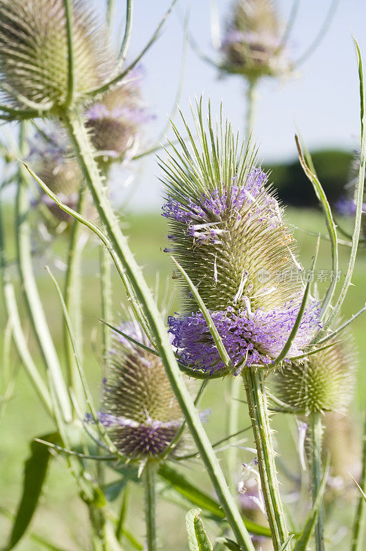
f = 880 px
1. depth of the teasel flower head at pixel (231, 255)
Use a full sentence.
The teasel flower head at pixel (231, 255) sits 25.2 cm from the camera.
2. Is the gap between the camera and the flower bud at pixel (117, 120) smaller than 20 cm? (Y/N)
N
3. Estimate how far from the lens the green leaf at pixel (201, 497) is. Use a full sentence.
The estimated depth of the green leaf at pixel (201, 497) from the camera is 32.0 cm.
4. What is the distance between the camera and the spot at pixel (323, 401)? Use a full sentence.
Along the camera's viewing axis, the spot at pixel (323, 401) is 30.1 cm out.
